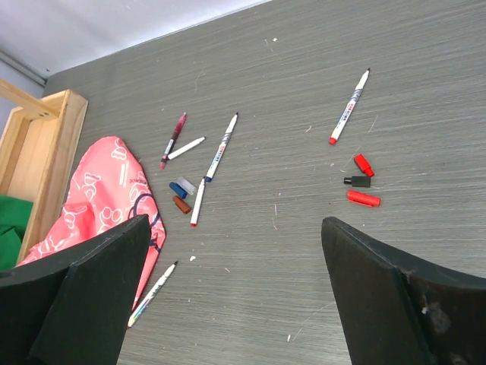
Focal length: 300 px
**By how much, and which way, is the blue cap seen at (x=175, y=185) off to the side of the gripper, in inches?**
The TCP must translate sideways to align with the blue cap seen at (x=175, y=185), by 4.4 inches to the left.

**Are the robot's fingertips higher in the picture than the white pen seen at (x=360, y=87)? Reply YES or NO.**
NO.

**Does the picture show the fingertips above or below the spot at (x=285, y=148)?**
In the picture, the fingertips are below the spot at (x=285, y=148).

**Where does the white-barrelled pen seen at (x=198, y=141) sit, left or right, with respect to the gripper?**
Measured against the claw, the white-barrelled pen seen at (x=198, y=141) lies left.

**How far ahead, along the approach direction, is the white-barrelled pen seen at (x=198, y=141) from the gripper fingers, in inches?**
To be level with the white-barrelled pen seen at (x=198, y=141), the gripper must still advance 12.9 inches.

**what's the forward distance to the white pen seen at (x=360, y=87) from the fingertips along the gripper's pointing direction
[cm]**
Depth-wise, along the approach, the white pen seen at (x=360, y=87) lies in front of the fingers by 31.7 centimeters.

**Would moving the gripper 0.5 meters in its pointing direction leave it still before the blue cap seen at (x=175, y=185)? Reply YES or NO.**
NO

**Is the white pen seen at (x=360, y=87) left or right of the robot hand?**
The lateral correction needed for the white pen seen at (x=360, y=87) is to the right.

